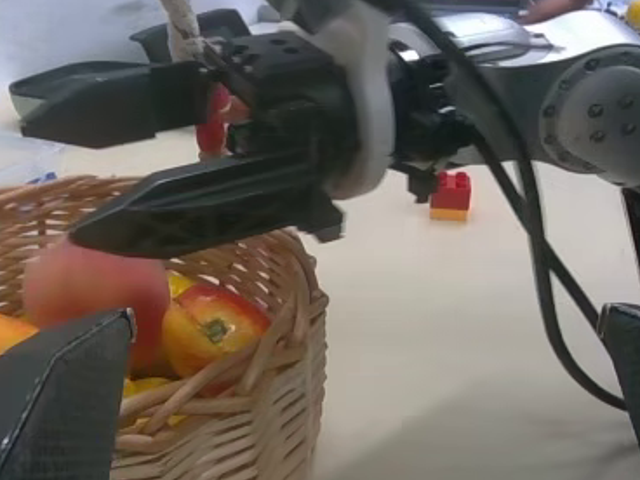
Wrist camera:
Of the surface at [362, 190] and the surface at [16, 432], the one nearer the lens is the surface at [16, 432].
The depth of the surface at [540, 66] is 26.0 centimetres.
The depth offset of the surface at [409, 138] relative to the surface at [293, 0] is 5.6 centimetres.
Measured in 3D, the distance from the surface at [293, 0] to the surface at [409, 138] is 7.6 centimetres.
Depth-wise, of the surface at [279, 115] and the surface at [28, 79], the nearer is the surface at [279, 115].
